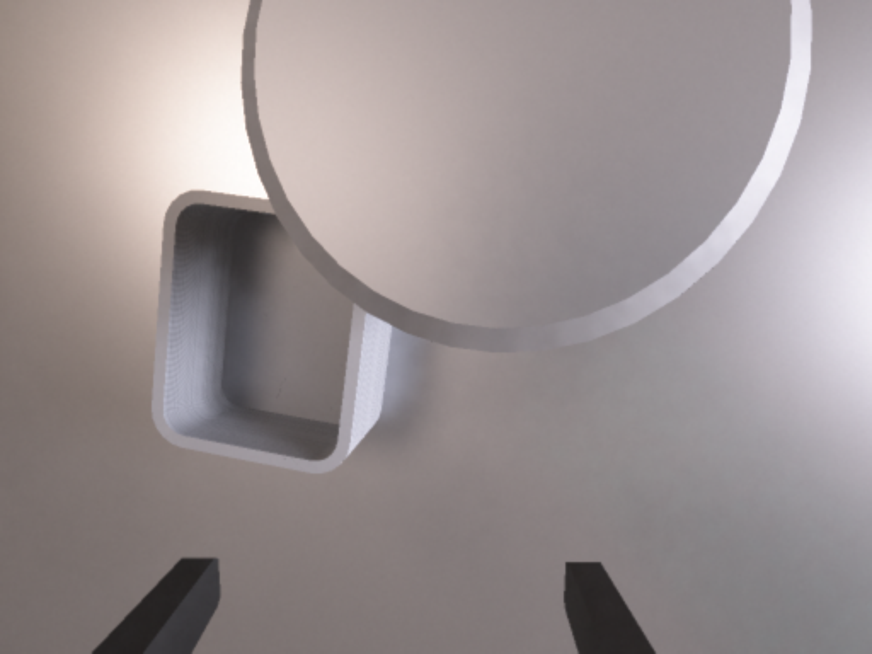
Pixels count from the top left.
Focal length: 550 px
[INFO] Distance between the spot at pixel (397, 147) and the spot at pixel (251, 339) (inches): 5.4 inches
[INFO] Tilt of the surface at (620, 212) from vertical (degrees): 90 deg
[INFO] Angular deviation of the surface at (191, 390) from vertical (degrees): 0 deg
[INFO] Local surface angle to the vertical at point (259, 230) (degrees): 90 deg
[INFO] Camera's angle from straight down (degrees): 11 deg
